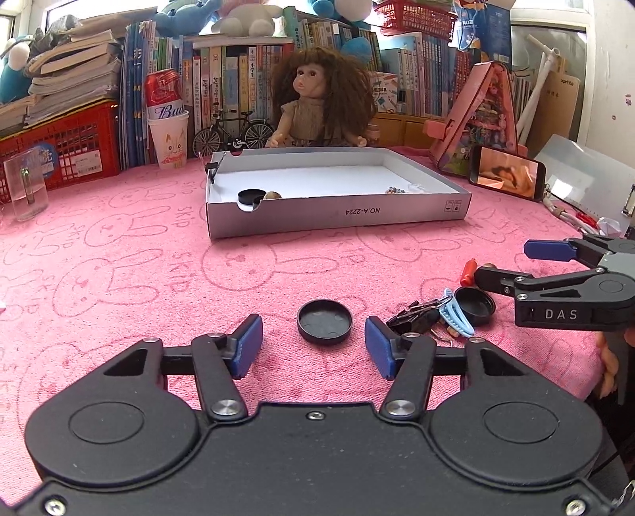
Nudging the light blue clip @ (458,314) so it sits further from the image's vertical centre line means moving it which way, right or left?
Right

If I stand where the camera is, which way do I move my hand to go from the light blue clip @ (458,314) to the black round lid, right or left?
Left

